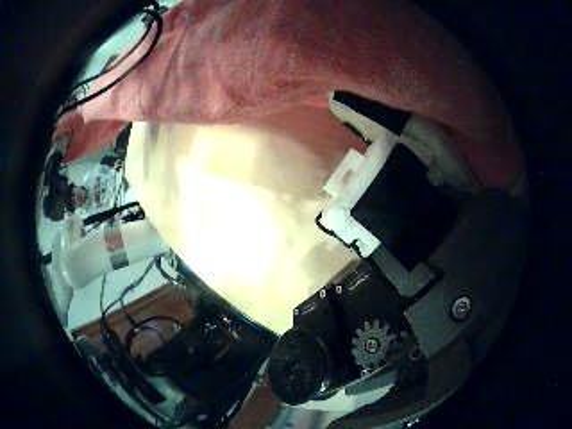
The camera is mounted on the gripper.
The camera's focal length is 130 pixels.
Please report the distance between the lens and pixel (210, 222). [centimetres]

Looks like 14 centimetres.

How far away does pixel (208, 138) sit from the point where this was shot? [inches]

5 inches, roughly.

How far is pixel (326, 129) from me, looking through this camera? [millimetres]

Approximately 83 millimetres.

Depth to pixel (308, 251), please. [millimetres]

Approximately 101 millimetres.

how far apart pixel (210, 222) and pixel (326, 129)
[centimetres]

Looks like 14 centimetres.

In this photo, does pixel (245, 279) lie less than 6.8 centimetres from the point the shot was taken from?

no

